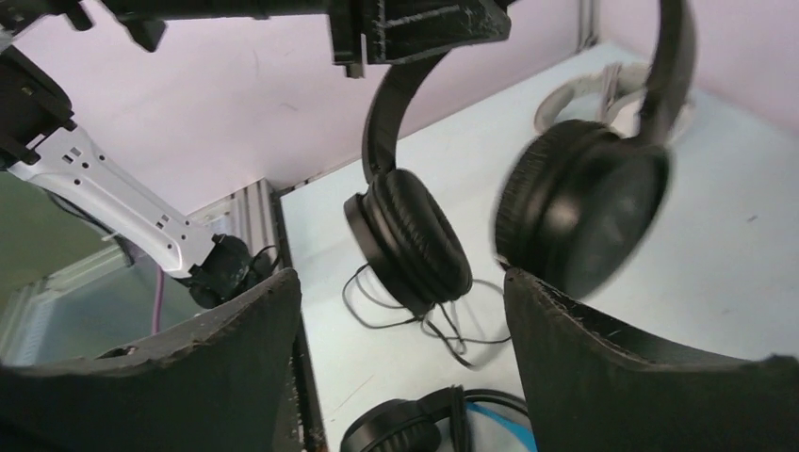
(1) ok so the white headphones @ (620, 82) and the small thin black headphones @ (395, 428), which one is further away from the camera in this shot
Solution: white headphones
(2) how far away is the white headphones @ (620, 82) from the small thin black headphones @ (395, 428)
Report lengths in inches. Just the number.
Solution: 21
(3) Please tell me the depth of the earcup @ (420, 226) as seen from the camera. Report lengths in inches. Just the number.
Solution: 7
